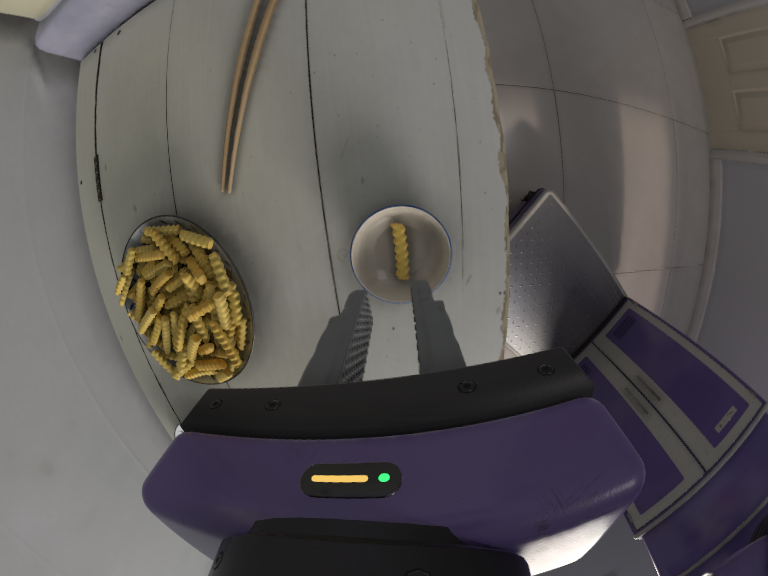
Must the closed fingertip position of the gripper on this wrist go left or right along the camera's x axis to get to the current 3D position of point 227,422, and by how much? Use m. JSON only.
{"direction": "left", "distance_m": 0.046}

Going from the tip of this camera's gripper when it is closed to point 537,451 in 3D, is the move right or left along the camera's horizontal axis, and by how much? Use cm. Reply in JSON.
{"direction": "right", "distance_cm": 2.3}

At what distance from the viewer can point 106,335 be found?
35.1 centimetres

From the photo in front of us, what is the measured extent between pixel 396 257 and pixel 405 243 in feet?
0.048

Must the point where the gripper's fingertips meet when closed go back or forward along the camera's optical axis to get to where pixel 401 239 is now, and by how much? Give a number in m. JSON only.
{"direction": "forward", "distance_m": 0.061}

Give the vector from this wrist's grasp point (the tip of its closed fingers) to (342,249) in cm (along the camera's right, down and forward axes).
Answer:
(-4.3, -4.5, 8.3)

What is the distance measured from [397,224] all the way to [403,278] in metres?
0.048

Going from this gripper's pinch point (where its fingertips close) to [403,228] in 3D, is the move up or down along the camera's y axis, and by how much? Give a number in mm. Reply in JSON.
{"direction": "up", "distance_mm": 60}

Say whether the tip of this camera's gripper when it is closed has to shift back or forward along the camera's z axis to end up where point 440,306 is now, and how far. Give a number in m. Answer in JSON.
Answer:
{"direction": "back", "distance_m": 0.049}

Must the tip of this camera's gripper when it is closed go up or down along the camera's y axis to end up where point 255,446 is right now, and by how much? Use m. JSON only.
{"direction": "down", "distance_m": 0.027}

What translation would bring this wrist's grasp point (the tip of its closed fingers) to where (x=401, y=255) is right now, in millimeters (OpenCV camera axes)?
(11, -38, 66)

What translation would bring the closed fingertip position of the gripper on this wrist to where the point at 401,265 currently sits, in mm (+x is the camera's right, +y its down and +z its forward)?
(11, -29, 69)

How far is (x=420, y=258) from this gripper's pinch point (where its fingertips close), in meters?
0.087

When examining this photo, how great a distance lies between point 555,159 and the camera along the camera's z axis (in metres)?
0.937

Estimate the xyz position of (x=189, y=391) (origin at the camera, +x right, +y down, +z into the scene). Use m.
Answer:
(-0.290, 0.154, 0.349)

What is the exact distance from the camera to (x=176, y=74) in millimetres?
204

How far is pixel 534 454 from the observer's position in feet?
0.135

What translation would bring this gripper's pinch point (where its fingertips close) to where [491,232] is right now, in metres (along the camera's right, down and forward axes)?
(0.095, -0.061, 0.070)

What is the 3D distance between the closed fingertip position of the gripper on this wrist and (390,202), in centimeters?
10.8
